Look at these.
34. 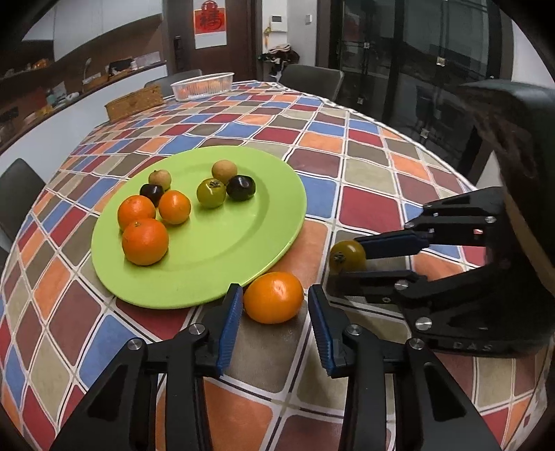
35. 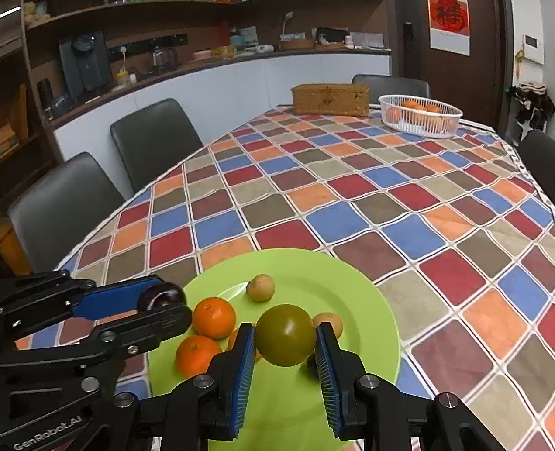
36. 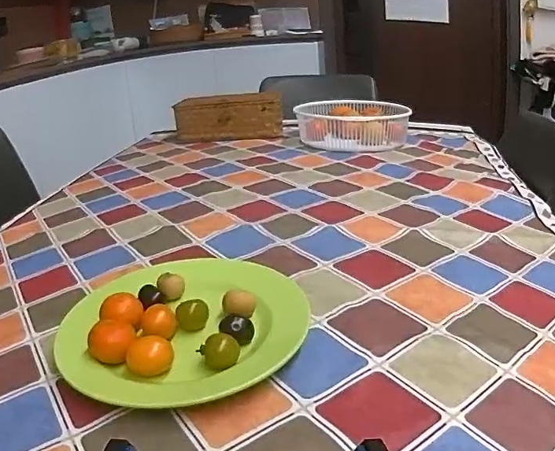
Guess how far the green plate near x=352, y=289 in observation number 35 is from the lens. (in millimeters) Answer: Estimated at 245 millimeters.
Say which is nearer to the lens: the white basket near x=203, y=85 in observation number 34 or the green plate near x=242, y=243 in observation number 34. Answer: The green plate, it seems.
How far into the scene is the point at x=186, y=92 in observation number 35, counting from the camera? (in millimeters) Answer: Maybe 1202 millimeters.
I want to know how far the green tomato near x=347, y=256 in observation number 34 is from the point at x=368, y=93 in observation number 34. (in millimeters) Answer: It comes to 1735 millimeters.
